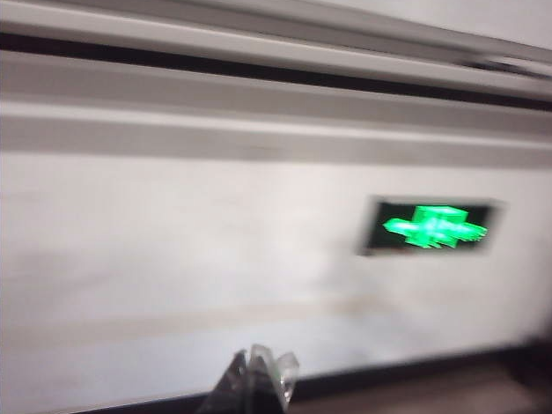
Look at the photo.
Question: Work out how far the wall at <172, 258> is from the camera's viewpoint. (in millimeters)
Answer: approx. 813mm

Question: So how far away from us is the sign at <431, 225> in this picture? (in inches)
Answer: approx. 39.0in

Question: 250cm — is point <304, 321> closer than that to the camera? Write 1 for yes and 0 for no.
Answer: 1

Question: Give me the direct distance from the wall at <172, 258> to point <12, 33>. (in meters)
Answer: approx. 0.581m

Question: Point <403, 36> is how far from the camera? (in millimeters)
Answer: approx. 407mm

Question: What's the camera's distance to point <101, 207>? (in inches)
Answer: approx. 28.4in

